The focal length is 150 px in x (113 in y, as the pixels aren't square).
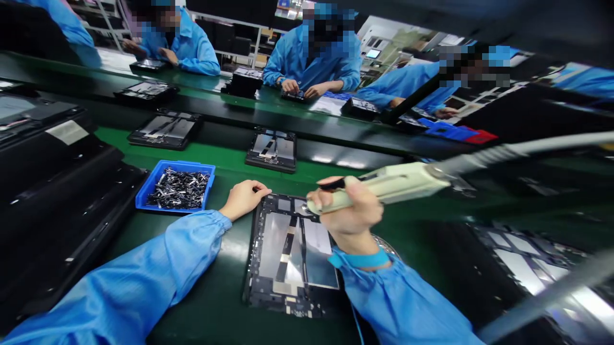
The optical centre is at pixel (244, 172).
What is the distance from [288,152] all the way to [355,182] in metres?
0.352

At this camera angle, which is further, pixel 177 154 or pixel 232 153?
pixel 232 153

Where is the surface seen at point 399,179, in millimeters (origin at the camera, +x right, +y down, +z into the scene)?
(137, 8, 134)

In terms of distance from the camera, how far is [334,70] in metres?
0.923

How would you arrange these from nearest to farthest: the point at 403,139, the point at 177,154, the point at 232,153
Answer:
the point at 177,154, the point at 232,153, the point at 403,139

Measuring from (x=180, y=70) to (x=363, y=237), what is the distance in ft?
4.390

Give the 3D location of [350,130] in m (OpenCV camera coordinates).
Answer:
(0.618, -0.329, 0.884)

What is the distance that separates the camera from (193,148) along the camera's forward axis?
18.80 inches

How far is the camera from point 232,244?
285 millimetres

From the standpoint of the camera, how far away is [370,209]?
0.154 meters

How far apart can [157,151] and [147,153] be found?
28 mm

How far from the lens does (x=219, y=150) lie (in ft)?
1.640

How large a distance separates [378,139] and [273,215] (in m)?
0.958

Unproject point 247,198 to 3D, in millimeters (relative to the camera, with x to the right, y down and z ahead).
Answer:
(5, 68, 295)

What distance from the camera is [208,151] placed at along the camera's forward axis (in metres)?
0.482

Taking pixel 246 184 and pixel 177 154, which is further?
pixel 177 154

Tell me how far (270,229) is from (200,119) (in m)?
0.529

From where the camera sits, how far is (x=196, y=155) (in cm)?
45.7

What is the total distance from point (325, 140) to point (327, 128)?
357 millimetres

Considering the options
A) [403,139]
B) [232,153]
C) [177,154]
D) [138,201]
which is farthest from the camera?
[403,139]

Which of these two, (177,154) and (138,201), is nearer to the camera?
(138,201)

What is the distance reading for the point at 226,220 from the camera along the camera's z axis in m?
0.251

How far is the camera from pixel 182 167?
35.7cm
